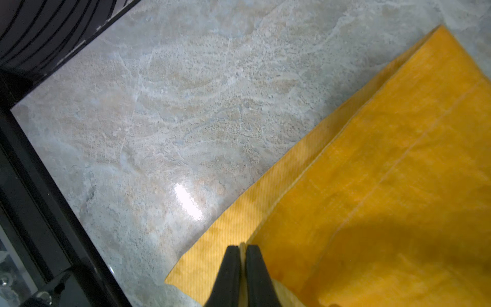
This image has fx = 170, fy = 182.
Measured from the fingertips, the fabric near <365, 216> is 10 centimeters away.
